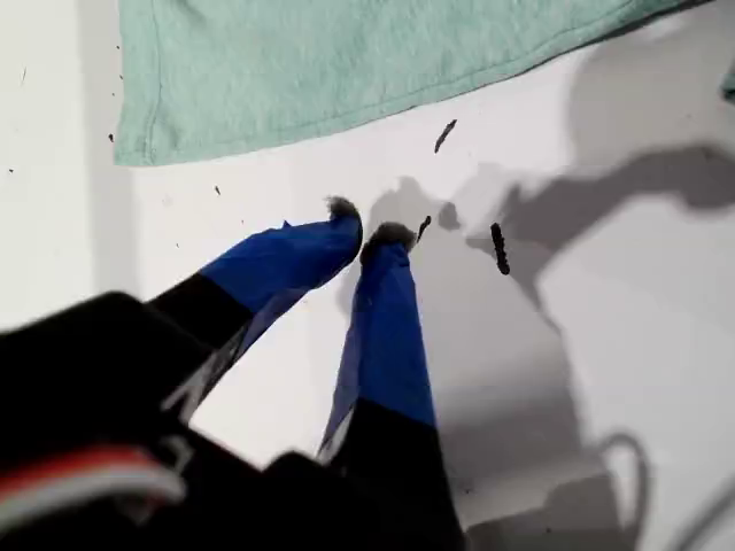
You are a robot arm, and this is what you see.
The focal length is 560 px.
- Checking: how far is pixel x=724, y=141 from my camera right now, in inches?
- 5.6 inches
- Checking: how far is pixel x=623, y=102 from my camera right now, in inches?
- 5.9 inches
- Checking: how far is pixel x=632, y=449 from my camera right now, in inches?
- 6.4 inches
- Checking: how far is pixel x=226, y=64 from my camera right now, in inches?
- 8.1 inches
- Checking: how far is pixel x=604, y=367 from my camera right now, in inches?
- 6.4 inches
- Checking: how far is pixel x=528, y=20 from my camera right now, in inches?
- 6.2 inches
